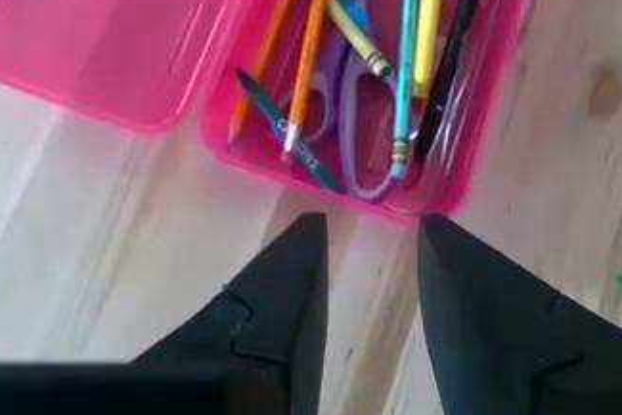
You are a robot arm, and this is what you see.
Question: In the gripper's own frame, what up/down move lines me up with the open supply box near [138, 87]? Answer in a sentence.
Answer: For the arm to point straight at the open supply box near [138, 87], its up/down shift in the gripper's frame is 39 millimetres down.

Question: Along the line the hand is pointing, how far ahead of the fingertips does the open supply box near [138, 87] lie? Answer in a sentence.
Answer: Depth-wise, along the approach, the open supply box near [138, 87] lies in front of the fingers by 249 millimetres.

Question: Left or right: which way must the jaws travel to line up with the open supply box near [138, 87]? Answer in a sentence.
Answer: The side of the gripper that the open supply box near [138, 87] is on is the left.

